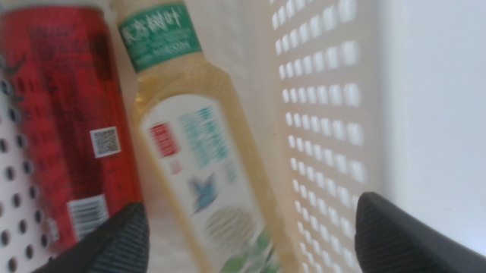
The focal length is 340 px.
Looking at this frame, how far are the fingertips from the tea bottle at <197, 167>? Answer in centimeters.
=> 6.5
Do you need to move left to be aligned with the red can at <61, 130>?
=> Yes
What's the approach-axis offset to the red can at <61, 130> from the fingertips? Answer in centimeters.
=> 6.9
